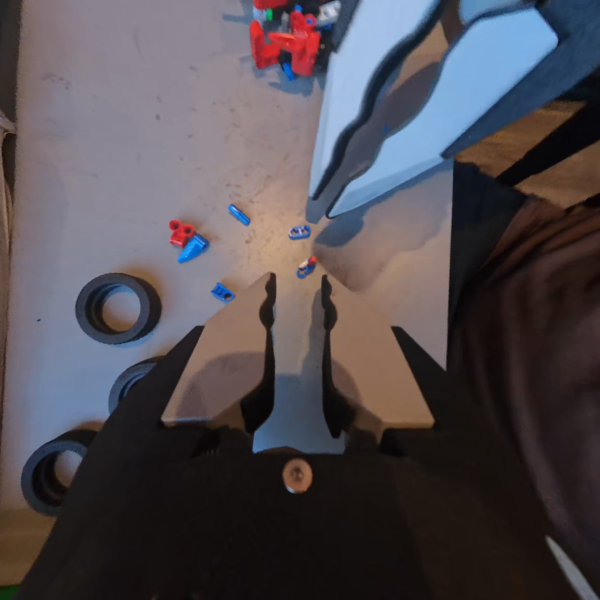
Input: How far into the scene is the grey table near (162, 130), counting from the camera?
Output: The grey table near (162, 130) sits about 7 inches away.
Input: Quick one: depth of the blue two-hole link near (299, 232)?
Output: Around 7 inches.
Input: How far is the point at (453, 197) from where the picture was taken?
Output: That's 11 inches.
Input: Measure the grey table near (162, 130) to the blue two-hole link near (299, 232), straight line.
Output: That's roughly 5 inches.
Input: Which is closer to the camera if you compare the point at (448, 409) and the point at (147, 359)?
Output: The point at (448, 409), by the look of it.
